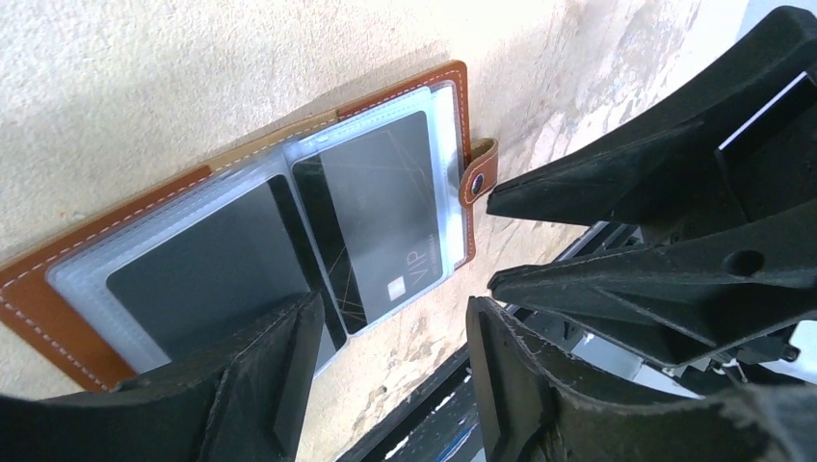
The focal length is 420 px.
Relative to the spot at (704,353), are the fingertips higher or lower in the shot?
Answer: higher
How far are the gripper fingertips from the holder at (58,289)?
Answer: 9.3cm
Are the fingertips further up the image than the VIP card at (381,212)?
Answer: no
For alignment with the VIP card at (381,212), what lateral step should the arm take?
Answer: 0.5cm left
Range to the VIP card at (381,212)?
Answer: 16.1cm
